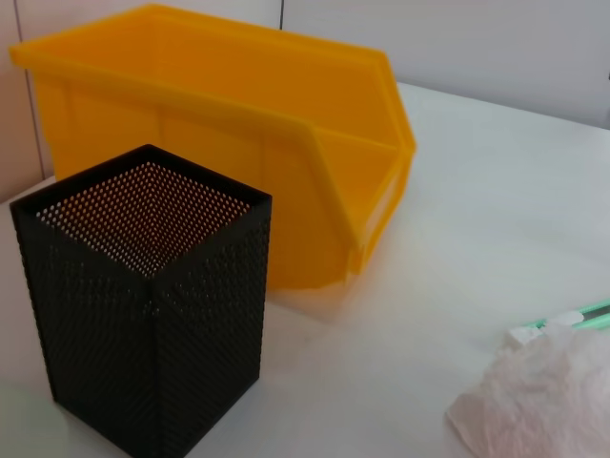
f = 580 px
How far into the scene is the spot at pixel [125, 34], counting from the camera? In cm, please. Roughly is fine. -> About 40 cm.
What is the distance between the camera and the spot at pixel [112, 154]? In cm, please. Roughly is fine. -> About 34 cm.
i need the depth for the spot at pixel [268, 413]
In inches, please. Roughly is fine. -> About 11 in.
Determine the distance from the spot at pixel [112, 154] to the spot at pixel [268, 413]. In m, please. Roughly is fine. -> About 0.17 m.
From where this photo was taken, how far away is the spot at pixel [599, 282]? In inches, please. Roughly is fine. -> About 16 in.
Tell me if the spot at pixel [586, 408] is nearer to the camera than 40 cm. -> Yes.
